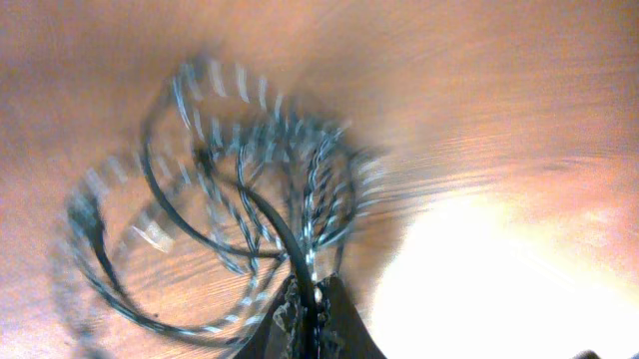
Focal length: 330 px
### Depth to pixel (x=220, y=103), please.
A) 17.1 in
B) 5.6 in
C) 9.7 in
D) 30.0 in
C

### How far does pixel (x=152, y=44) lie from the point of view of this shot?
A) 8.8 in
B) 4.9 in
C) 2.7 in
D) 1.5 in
A

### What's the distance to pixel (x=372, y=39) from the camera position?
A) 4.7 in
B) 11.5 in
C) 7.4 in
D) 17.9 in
B

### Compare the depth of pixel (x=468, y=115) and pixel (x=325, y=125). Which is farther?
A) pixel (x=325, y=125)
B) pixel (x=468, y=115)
B

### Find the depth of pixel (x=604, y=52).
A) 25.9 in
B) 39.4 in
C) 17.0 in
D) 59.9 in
C

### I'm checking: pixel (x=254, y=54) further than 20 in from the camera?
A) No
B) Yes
A

